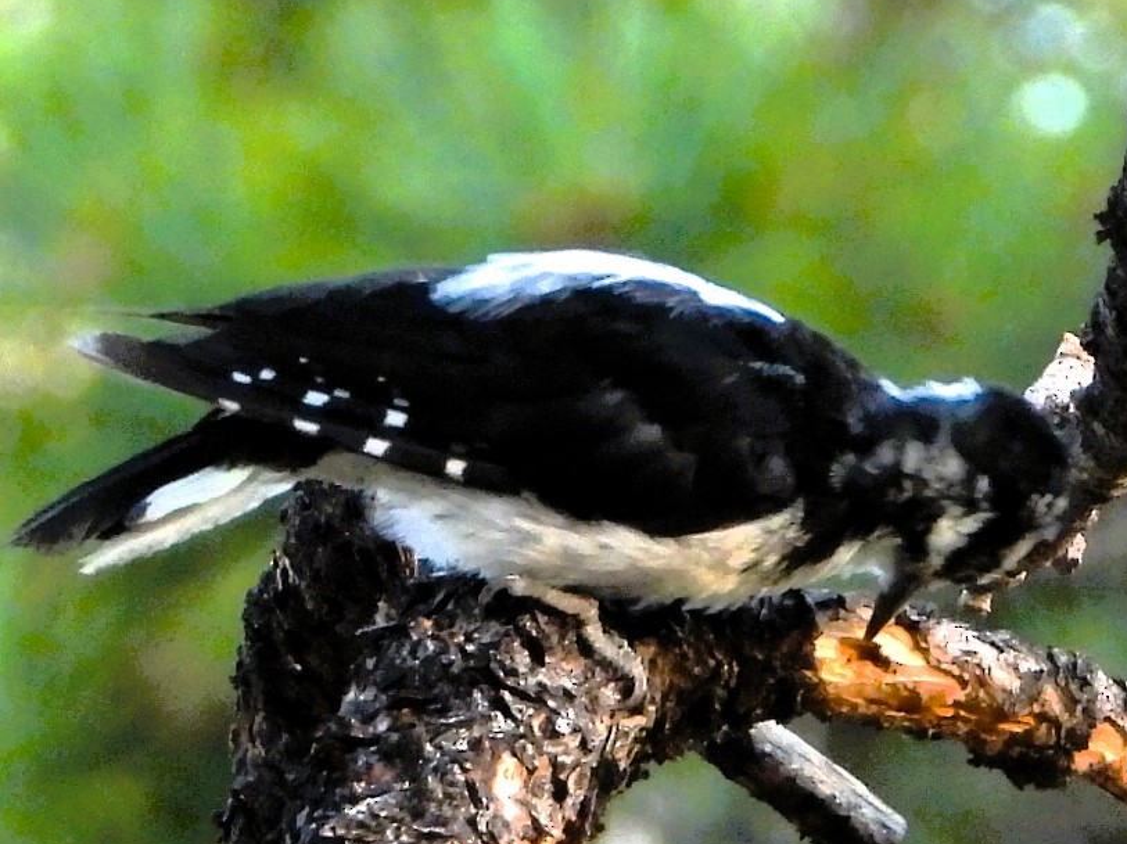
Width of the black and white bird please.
5.7 centimeters
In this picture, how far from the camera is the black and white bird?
42.7 centimeters
